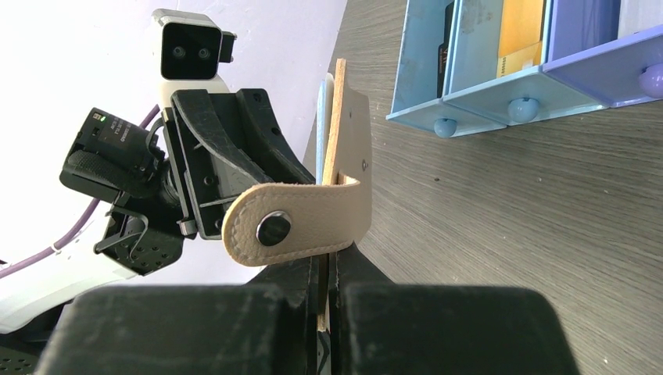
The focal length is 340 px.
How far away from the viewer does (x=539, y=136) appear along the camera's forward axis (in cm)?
26.2

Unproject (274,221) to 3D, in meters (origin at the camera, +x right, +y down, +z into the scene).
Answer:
(-0.014, 0.008, 0.081)

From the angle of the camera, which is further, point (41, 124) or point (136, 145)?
point (41, 124)

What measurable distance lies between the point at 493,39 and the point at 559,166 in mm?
114

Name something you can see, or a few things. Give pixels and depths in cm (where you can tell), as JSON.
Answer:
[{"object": "orange-yellow card", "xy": [519, 32], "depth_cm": 26.0}, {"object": "dark card", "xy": [447, 35]}]

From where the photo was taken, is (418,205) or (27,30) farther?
(27,30)

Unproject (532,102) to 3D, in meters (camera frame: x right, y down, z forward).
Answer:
(0.136, -0.058, 0.228)

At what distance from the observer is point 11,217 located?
627mm

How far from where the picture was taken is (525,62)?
0.824 ft

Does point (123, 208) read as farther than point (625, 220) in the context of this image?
Yes

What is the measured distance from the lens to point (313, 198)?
88 millimetres

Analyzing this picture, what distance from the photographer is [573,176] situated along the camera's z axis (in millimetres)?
234

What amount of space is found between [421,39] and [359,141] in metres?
0.253

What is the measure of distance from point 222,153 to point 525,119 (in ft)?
0.673

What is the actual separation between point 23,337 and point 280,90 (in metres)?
0.573

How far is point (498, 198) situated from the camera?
11.19 inches

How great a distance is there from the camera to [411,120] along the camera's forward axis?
12.32 inches

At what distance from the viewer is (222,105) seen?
24.1 centimetres
